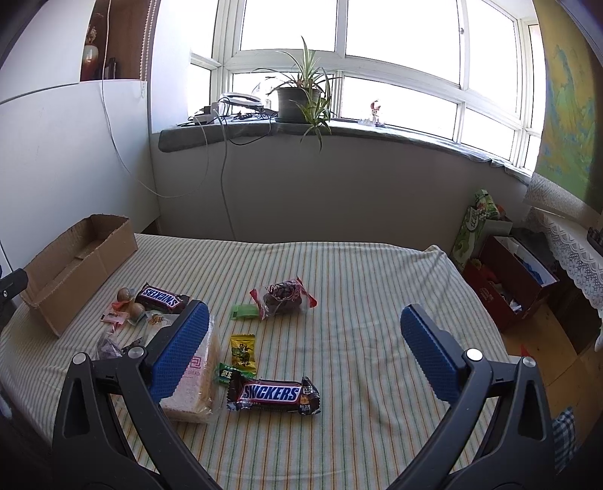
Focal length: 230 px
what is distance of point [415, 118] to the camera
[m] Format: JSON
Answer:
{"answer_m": 1.229}
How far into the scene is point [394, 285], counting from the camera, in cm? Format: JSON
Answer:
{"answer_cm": 32.4}
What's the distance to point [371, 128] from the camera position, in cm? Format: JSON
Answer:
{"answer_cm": 65.8}
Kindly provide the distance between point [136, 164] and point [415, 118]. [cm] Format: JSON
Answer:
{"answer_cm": 151.8}
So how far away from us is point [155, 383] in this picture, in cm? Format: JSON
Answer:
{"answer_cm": 5.4}
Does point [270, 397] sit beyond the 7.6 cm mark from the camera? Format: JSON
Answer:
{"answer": true}
